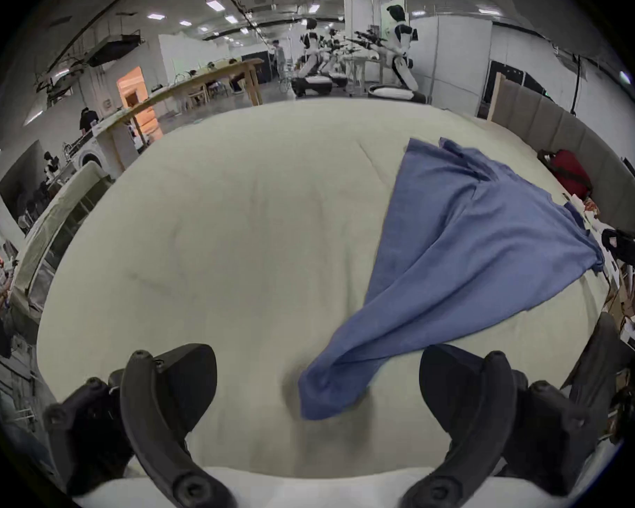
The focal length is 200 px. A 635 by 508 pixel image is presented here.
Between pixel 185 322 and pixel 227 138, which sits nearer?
pixel 185 322

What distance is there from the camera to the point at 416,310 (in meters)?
0.16

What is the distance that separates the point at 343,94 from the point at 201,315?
387.3cm

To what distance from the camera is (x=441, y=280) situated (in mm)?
176

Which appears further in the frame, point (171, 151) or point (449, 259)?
point (171, 151)

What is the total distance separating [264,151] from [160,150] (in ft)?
1.87

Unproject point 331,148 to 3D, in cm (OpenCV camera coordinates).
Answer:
(2.8, -21.0, 35.9)

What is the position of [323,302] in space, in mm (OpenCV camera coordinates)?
(6, 45, 179)

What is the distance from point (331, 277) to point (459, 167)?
1.120 feet

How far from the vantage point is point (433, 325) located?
159mm

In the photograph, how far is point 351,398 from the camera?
0.13 m

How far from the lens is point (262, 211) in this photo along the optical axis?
0.26 m

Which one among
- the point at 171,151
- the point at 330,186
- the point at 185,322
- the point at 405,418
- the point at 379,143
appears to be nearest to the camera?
the point at 405,418

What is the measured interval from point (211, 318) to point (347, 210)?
7.91 inches

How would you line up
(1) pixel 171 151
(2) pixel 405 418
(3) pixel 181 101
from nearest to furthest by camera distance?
(2) pixel 405 418 → (1) pixel 171 151 → (3) pixel 181 101

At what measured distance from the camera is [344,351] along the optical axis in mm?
143

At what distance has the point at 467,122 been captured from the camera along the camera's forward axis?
59.9cm

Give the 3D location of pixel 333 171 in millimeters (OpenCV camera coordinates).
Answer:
(26, -134, 304)

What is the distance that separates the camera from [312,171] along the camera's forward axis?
30.8 cm

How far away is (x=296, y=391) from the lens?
13.7cm

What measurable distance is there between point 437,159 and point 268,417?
0.47 m

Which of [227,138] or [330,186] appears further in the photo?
[227,138]

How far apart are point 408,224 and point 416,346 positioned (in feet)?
0.47
